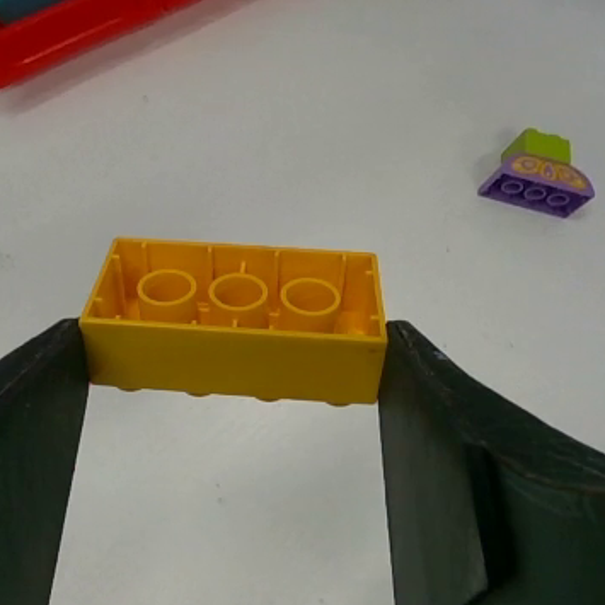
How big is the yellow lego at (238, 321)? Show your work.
Real span ≈ 6.3 cm
Edge pixels: (84, 312), (384, 331)
Span in pixels = √((384 − 84)² + (331 − 312)²) = 301 px
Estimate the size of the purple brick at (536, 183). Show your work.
Real span ≈ 6.6 cm
Edge pixels: (494, 172), (592, 198)
Span in pixels = √((592 − 494)² + (198 − 172)²) = 101 px
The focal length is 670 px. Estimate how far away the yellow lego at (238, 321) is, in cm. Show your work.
Depth = focal length × real span ÷ span in pixels = 670 × 6.3 ÷ 301 = 14.0 cm
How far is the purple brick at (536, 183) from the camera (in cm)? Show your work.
Depth = focal length × real span ÷ span in pixels = 670 × 6.6 ÷ 101 = 43.8 cm
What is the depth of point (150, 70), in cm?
42.8
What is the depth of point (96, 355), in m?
0.14
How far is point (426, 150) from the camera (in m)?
0.44
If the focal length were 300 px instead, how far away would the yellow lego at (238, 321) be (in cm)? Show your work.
Depth = focal length × real span ÷ span in pixels = 300 × 6.3 ÷ 301 = 6.3 cm
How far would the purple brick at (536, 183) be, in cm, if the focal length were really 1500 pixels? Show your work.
Depth = focal length × real span ÷ span in pixels = 1500 × 6.6 ÷ 101 = 98.0 cm
